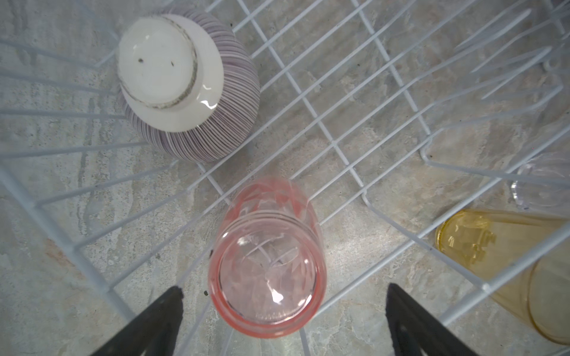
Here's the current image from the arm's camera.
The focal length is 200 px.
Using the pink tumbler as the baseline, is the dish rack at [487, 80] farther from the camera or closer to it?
farther
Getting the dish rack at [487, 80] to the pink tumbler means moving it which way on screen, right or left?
left
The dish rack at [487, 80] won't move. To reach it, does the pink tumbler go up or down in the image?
up
